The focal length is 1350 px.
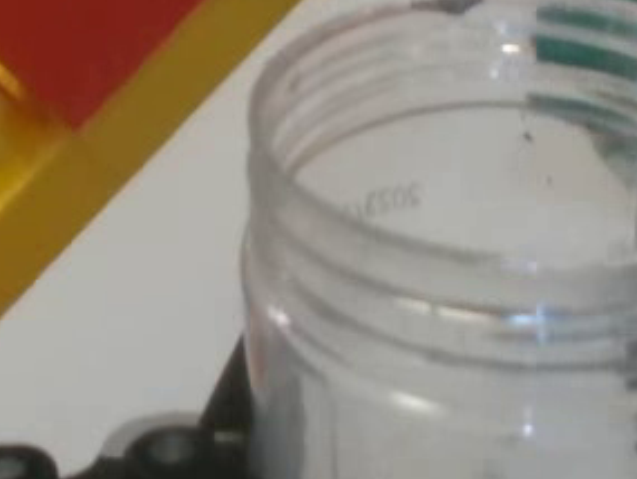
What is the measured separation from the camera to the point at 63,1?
87.9 cm

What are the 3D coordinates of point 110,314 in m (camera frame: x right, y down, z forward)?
(-0.097, 0.035, 0.633)

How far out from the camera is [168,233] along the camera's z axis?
64.1 cm

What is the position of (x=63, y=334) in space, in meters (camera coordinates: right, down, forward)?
(-0.121, 0.046, 0.645)

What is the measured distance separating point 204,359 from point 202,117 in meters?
0.153

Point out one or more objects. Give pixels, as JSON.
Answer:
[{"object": "clear jar", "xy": [526, 274]}]

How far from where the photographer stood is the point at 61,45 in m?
0.892

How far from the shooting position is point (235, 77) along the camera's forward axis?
685mm

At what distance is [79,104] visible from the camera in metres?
0.917

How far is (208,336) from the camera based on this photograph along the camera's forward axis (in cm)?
58.4

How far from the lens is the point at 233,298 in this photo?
0.587 metres

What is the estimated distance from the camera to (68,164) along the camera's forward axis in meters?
0.929
